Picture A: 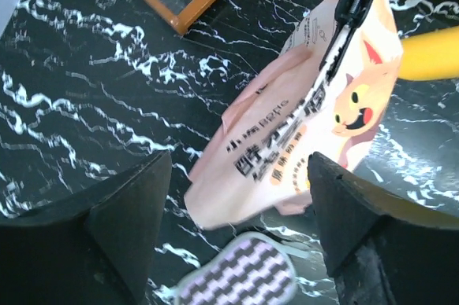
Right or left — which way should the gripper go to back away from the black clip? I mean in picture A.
Left

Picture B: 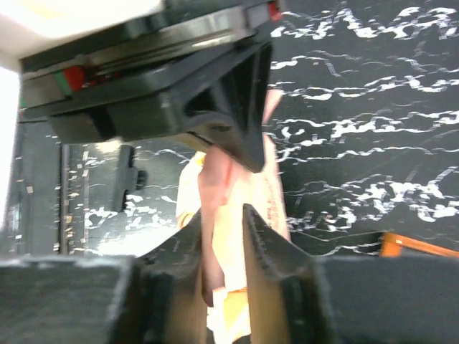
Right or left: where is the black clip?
Left

